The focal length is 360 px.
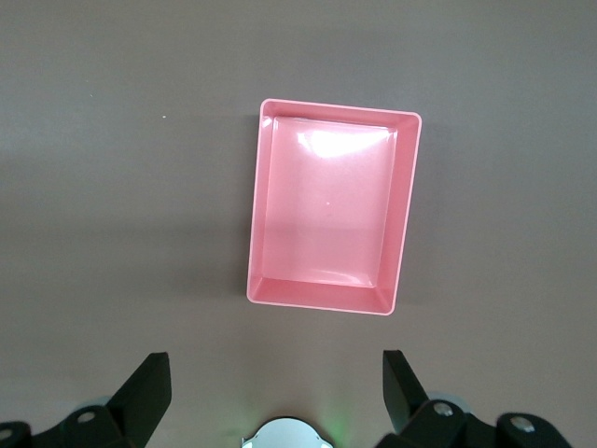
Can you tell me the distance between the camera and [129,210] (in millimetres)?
665

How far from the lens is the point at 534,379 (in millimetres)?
706

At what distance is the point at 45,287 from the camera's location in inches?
27.43

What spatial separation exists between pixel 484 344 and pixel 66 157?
86.0 centimetres

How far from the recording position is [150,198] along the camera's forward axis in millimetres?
659

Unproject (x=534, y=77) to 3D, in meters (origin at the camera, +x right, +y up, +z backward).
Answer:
(0.396, 0.251, -0.604)

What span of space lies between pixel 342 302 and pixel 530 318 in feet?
1.236

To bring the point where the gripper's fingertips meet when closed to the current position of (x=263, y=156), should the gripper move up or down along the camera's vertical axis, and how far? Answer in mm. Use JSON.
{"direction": "up", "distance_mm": 171}

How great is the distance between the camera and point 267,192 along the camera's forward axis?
2.139ft

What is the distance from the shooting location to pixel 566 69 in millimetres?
601

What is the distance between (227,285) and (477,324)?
19.06 inches

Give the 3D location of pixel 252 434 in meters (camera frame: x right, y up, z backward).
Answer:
(-0.100, -0.434, -0.745)

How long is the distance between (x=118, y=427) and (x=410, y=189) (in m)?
0.510

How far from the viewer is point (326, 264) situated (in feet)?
2.218

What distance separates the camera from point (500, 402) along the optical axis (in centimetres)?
71.8

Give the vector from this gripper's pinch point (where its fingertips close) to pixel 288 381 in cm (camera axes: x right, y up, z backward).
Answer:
(-1.3, -25.2, -55.6)

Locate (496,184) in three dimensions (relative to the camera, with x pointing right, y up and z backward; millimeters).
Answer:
(349, 73, -639)

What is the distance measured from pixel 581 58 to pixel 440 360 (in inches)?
23.12

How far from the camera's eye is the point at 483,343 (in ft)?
2.281

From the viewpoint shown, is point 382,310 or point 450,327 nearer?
point 382,310

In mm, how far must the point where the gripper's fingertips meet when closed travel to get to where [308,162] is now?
510

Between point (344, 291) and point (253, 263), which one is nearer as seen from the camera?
point (253, 263)

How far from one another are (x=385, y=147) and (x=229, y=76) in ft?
0.974

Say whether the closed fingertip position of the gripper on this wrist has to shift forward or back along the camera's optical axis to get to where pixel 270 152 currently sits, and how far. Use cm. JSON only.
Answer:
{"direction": "forward", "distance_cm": 46.5}

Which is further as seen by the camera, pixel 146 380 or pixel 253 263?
pixel 253 263
